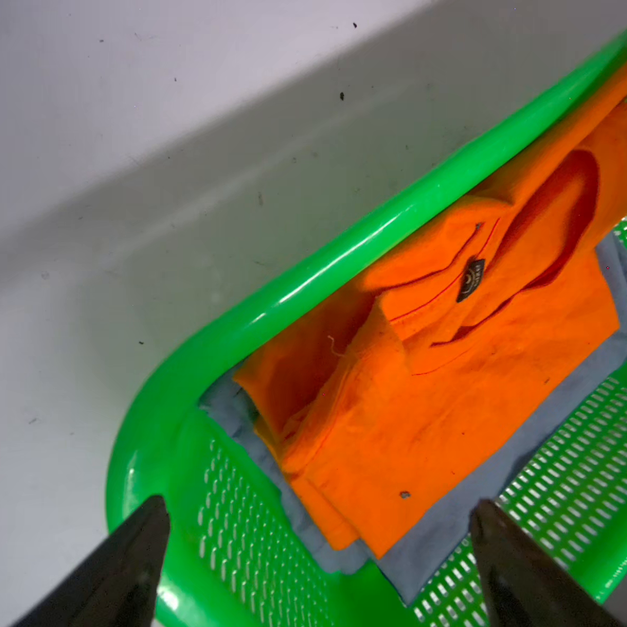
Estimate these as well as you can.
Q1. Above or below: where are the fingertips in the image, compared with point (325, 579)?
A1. Above.

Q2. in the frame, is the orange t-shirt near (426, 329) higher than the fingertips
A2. Yes.

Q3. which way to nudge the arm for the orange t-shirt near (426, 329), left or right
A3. Right.

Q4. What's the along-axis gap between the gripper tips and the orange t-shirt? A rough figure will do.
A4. 11 centimetres.

